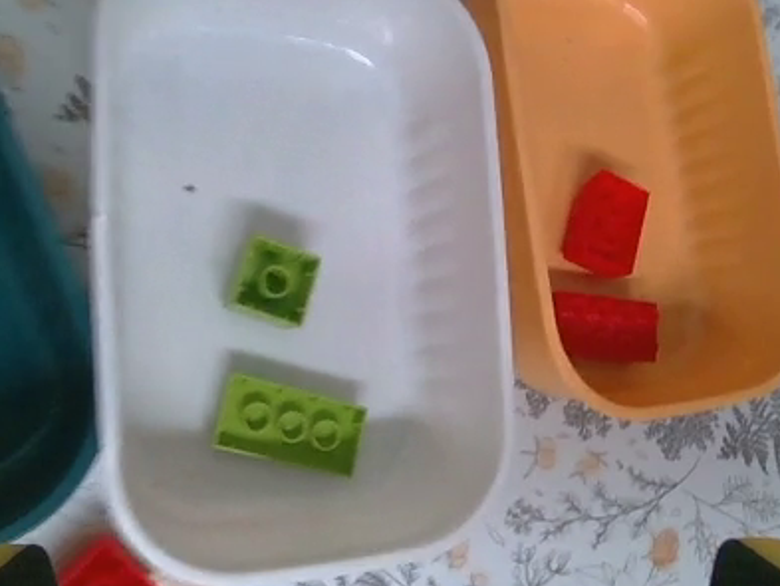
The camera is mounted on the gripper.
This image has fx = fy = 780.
Q1. Answer with the object that is smaller in real life, the white container @ (292, 84) or the green lego @ (270, 422).
A1. green lego

Q2. To get the green lego @ (270, 422) to the white container @ (292, 84), which way does it have to go in the frame: down or up?
A2. up

Q3. Which way, right or left, should the green lego @ (270, 422) be shifted to be centred horizontally in the image?
A3. right

